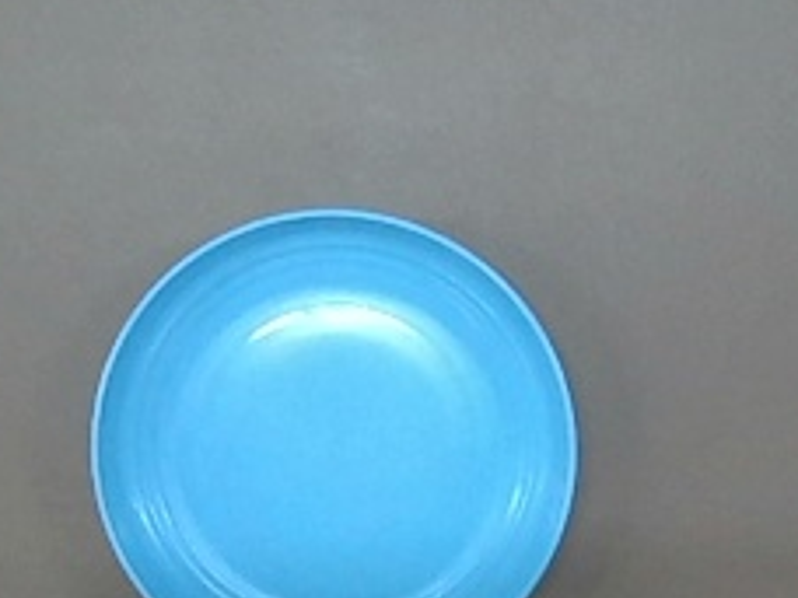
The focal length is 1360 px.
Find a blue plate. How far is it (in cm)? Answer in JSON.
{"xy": [337, 414], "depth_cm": 56.9}
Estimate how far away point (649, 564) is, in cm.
58.3
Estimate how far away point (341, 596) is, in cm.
57.7
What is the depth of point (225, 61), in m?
0.56
